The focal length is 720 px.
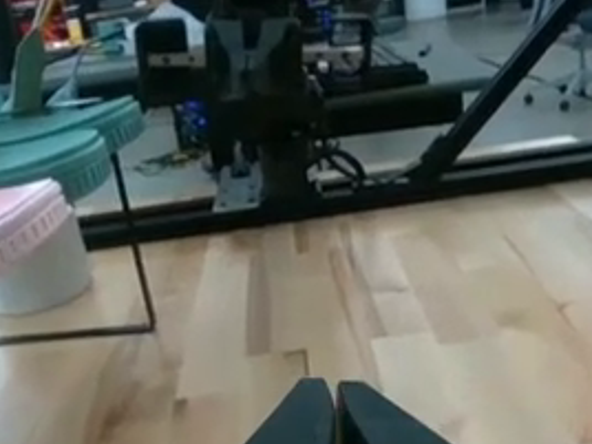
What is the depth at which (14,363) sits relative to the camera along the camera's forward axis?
1.492 ft

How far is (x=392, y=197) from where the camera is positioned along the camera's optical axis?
0.645 m

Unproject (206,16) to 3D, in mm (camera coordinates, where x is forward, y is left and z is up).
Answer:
(564, 70, 157)

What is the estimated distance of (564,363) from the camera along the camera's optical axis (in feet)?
1.253

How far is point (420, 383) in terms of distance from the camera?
1.254 ft

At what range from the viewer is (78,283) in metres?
0.550

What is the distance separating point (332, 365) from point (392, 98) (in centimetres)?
38.3

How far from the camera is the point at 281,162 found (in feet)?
2.127

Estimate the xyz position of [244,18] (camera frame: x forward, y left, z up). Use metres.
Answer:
(0.558, 0.040, 0.153)

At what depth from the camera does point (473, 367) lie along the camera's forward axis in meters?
0.390

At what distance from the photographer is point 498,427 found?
34.1 centimetres

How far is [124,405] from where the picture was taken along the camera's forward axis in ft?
1.295

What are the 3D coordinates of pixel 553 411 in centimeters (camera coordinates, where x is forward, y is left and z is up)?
(34.7, -12.5, -9.3)
